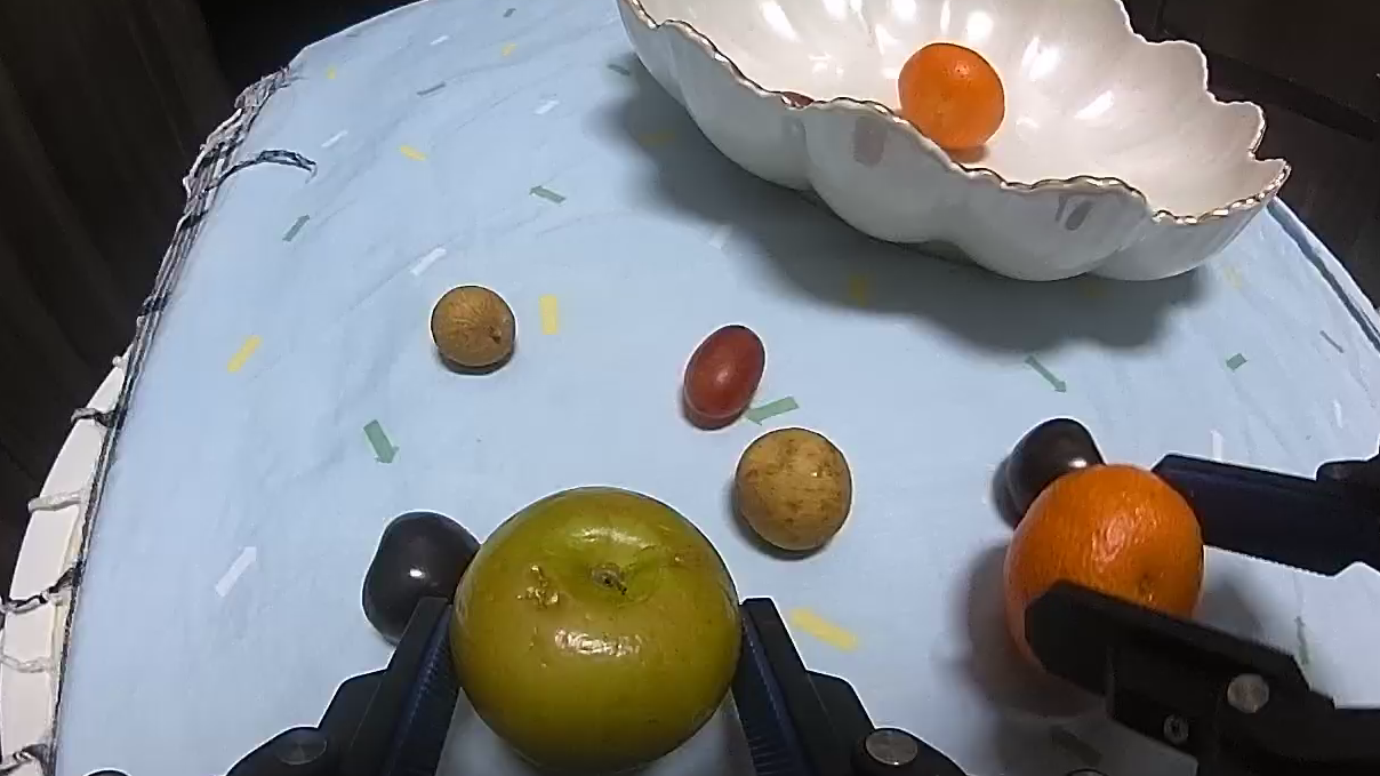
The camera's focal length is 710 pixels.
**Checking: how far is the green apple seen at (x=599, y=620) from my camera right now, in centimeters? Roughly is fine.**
approx. 10 cm

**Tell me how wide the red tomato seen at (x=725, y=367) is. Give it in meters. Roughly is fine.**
approx. 0.02 m

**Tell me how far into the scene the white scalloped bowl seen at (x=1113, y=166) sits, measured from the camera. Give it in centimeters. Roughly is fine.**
approx. 24 cm

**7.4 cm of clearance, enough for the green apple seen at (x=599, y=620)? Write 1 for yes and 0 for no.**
1

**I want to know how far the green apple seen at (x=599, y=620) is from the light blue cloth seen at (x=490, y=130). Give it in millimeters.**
approx. 236 mm

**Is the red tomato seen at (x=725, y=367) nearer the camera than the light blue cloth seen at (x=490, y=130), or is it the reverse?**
the red tomato

